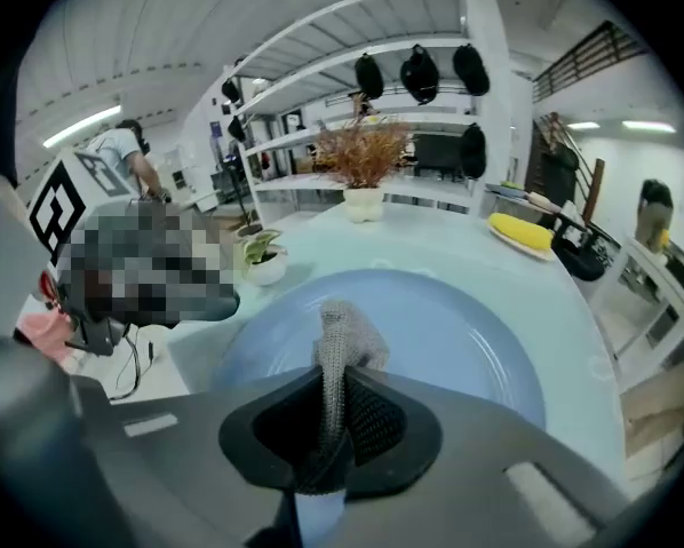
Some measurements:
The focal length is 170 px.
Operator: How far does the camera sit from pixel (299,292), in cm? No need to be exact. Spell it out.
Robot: Eighteen centimetres
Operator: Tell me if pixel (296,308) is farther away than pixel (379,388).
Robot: Yes
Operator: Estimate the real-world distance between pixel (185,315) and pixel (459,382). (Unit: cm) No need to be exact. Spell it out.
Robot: Twenty-three centimetres
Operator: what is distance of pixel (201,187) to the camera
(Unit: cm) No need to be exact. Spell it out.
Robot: Two hundred ninety-nine centimetres
